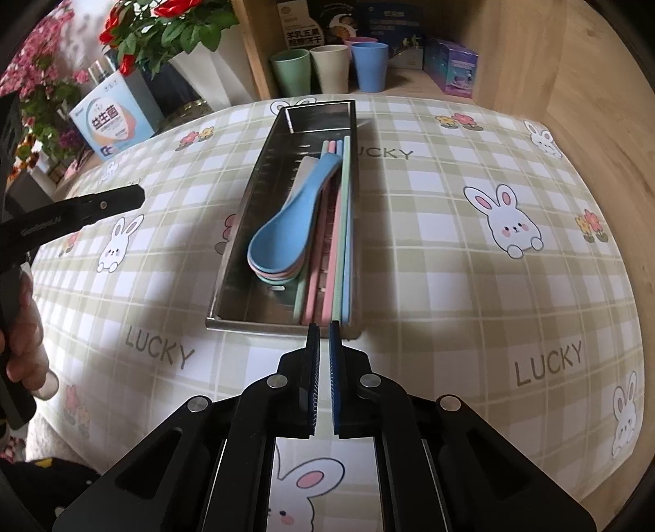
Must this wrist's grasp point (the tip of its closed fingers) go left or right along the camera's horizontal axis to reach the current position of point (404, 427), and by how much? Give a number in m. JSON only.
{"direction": "right", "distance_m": 0.021}

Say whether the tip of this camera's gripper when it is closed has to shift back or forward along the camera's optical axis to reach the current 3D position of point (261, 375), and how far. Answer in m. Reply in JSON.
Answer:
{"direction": "forward", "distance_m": 0.037}

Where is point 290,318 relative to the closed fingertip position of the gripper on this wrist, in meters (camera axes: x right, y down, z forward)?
(-0.025, -0.002, 0.055)

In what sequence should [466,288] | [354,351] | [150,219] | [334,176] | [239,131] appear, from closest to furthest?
[354,351] → [466,288] → [334,176] → [150,219] → [239,131]

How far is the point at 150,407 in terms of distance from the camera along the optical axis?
15.8 centimetres

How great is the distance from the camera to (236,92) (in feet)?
1.201

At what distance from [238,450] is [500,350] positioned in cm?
18.4

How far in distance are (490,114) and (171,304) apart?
0.539m

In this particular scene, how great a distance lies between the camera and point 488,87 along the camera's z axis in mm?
300

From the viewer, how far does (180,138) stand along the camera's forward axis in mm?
373

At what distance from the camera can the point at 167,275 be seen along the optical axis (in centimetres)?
22.0

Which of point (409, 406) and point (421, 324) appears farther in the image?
point (421, 324)

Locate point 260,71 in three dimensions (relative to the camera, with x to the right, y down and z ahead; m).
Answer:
(-0.102, -0.329, 0.310)

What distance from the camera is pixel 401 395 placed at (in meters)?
0.070

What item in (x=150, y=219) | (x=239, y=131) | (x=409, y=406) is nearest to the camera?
(x=409, y=406)

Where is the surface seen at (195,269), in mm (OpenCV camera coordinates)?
(-121, -2, 219)

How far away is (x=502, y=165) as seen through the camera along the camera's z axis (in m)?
0.242

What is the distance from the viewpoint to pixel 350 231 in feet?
0.563

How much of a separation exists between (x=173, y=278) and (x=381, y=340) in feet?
0.649

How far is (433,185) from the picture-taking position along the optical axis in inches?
9.09

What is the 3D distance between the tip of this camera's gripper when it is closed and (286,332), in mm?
25

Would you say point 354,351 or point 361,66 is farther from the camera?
point 361,66

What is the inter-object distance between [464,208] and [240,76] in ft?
1.406

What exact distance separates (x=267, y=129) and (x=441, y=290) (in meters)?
0.321

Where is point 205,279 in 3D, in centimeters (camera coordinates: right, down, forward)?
(-10.6, 0.7, 21.2)

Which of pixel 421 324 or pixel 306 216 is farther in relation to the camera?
pixel 306 216
